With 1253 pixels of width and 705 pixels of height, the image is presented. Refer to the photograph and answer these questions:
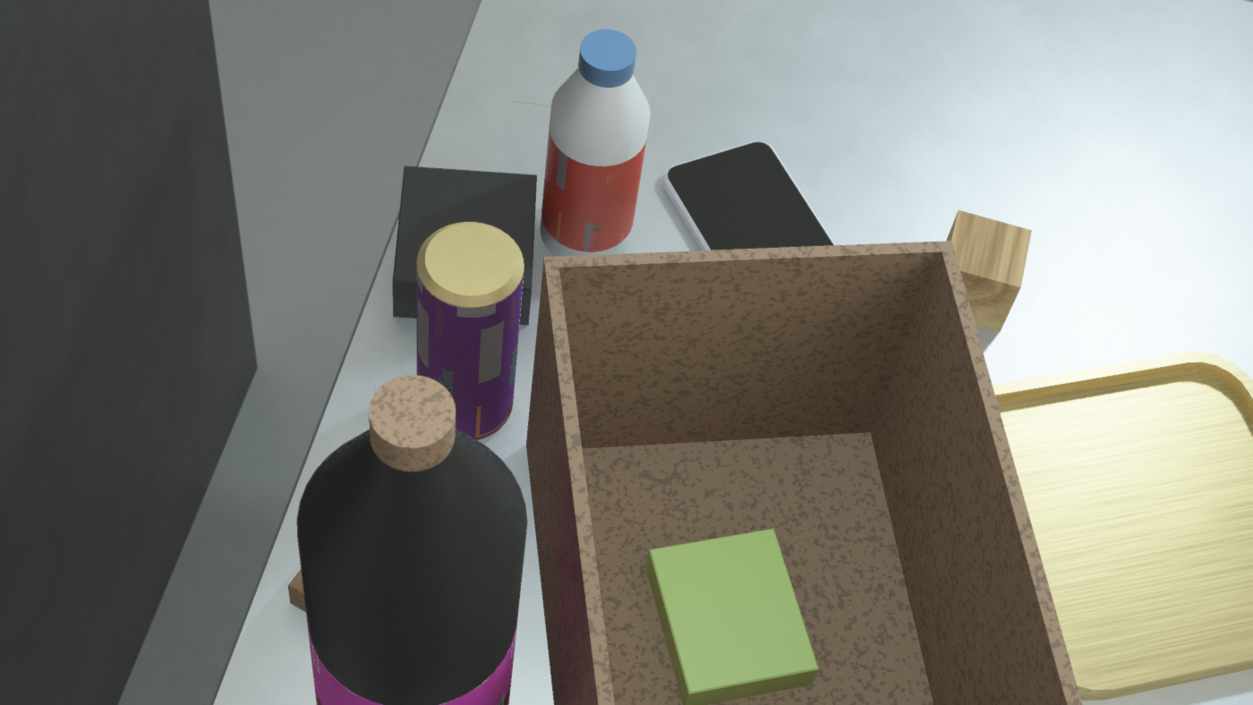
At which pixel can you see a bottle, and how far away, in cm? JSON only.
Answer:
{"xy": [412, 559], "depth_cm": 64.7}

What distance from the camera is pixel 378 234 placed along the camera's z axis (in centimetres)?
205.4

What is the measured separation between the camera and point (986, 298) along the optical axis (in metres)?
1.035

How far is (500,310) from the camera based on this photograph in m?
0.882

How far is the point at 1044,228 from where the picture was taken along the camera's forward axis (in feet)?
3.625

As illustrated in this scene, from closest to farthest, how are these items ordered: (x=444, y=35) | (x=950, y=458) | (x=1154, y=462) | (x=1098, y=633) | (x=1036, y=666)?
1. (x=1036, y=666)
2. (x=950, y=458)
3. (x=1098, y=633)
4. (x=1154, y=462)
5. (x=444, y=35)

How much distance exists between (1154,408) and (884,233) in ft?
0.624

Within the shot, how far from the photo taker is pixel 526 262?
39.65 inches

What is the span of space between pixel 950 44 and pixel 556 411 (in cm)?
50.0

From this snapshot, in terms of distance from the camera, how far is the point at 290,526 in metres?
0.939

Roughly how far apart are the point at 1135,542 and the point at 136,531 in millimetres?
981

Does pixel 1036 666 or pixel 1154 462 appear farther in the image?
pixel 1154 462

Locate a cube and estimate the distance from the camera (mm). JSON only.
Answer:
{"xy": [990, 265], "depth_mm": 1027}

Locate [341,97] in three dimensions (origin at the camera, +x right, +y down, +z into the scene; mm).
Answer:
(-346, -310, 2167)

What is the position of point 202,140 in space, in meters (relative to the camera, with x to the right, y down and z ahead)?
(-0.370, -0.185, 1.558)

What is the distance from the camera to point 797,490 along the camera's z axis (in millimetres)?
978

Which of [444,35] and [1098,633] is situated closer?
[1098,633]

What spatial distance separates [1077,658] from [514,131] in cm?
46.0

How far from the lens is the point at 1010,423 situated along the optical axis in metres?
1.016
